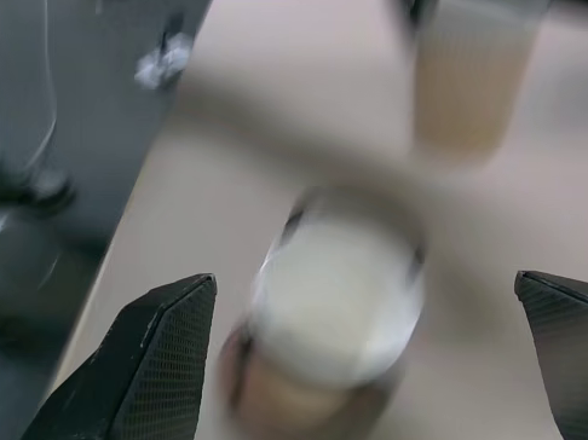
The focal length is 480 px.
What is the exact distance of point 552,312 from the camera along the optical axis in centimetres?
8.4

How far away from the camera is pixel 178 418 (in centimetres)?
7.6

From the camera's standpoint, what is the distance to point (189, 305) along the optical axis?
8.6 cm

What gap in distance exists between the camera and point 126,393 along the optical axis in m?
0.061

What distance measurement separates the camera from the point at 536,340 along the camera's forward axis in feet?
0.293

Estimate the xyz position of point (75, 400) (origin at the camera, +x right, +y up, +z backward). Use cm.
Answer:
(-2.8, -2.3, -6.1)

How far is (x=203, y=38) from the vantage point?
0.481 meters

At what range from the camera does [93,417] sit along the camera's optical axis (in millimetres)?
58

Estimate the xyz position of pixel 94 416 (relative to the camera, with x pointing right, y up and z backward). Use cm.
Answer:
(-2.4, -2.4, -5.8)

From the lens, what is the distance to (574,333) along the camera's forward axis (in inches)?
2.99

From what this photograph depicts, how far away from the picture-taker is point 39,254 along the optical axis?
487mm
